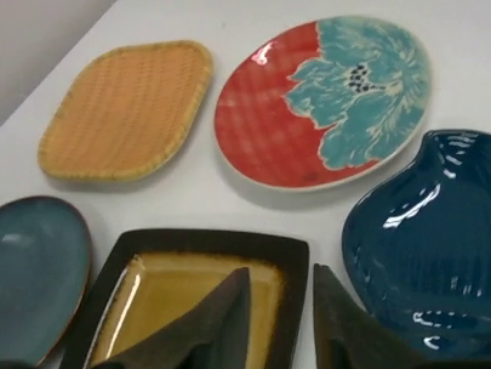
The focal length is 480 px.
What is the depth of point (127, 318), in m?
0.412
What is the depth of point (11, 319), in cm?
45.5
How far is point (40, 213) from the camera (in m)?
0.499
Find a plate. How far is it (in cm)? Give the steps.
Pixel: (326, 102)
Endpoints: (217, 138), (429, 67)
Size in the image = sqrt((429 - 217)**2 + (138 - 67)**2) = 224 px
Physical size ~ 20.7 cm
Distance = focal length * physical size / size in the image = 480 * 20.7 / 224 = 44.4 cm
